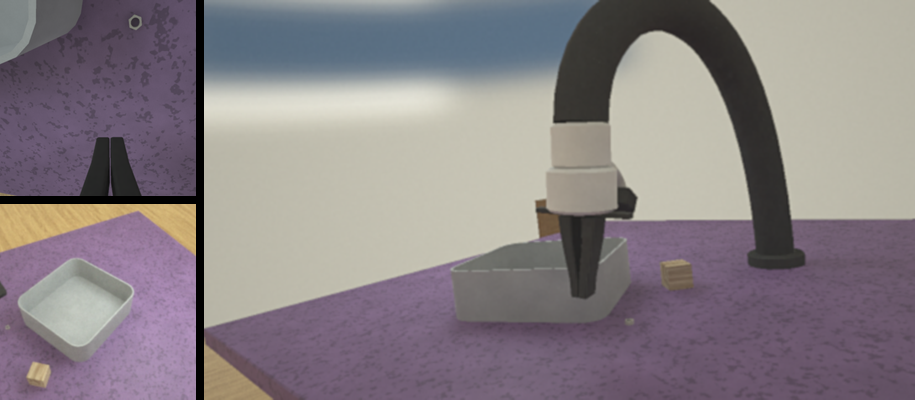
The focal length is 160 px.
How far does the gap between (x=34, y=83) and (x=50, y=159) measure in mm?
120

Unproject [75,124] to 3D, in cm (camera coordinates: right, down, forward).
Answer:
(-2.7, 3.1, 19.1)

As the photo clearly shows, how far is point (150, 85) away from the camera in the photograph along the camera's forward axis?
150 mm

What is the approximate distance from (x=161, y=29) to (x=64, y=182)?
0.253m

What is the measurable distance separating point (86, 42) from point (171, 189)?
23.4 cm

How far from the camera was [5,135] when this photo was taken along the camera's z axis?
0.721 ft

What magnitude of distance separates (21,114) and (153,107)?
0.152 m

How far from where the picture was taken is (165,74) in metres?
0.142

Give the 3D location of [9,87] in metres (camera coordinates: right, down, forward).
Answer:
(-0.094, -0.012, 0.178)

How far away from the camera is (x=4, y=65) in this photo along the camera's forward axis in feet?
0.542

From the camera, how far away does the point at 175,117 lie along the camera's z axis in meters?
0.163

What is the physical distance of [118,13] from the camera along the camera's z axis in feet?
0.408

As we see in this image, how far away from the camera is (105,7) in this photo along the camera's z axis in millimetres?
124

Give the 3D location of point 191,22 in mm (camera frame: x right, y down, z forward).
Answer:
(73, -59, 118)

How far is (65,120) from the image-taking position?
0.190 metres

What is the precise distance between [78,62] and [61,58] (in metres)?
0.016

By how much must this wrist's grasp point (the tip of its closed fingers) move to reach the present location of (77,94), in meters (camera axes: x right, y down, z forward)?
(-0.030, -0.041, 0.053)

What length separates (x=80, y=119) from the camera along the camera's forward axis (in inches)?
7.32

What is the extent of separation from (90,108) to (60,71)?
5.0 centimetres
